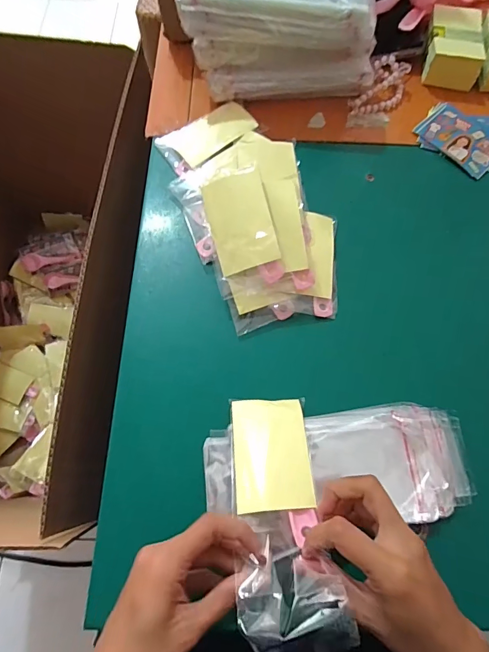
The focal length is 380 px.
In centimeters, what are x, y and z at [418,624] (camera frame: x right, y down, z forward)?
(10.3, 17.6, 22.7)

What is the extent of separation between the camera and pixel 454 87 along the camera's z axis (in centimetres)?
47.1

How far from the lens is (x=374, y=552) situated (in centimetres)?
23.2

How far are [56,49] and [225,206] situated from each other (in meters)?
0.684

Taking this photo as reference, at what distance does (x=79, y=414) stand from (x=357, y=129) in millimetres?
448

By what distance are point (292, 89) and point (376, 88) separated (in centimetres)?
10.1

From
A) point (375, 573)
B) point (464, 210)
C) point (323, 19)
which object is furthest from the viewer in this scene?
point (464, 210)

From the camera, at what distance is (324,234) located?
1.281ft

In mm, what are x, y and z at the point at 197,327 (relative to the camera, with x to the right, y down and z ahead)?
(-45, 1, 375)

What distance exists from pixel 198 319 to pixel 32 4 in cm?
202.8

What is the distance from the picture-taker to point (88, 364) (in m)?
0.401

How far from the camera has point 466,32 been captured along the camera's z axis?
463mm

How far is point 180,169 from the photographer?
43.1cm

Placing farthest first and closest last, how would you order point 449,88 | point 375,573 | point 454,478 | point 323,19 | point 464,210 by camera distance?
point 449,88 → point 464,210 → point 323,19 → point 454,478 → point 375,573

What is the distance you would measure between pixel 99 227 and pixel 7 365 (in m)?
0.532

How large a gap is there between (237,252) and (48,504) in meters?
0.278

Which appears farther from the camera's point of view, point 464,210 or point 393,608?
point 464,210

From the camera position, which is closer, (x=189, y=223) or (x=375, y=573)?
(x=375, y=573)

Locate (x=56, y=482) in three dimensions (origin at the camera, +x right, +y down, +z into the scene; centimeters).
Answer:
(-16.9, 14.2, 35.7)

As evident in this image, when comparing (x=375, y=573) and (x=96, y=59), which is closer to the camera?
(x=375, y=573)

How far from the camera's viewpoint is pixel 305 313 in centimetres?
37.8

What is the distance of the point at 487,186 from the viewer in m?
0.432

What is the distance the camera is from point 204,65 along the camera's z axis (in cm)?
42.8
